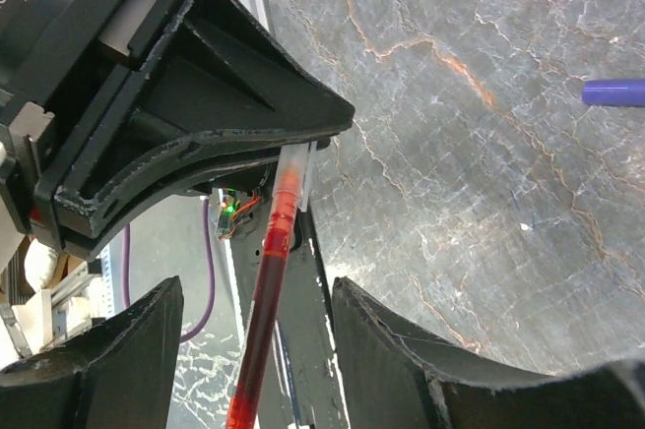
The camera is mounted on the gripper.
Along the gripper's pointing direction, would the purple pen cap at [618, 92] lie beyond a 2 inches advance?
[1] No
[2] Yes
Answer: [2]
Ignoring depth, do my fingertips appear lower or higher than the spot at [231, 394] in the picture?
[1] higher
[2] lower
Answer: [1]
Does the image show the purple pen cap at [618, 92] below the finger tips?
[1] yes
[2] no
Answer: [2]
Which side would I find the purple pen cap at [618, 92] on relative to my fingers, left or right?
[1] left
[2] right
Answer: [2]
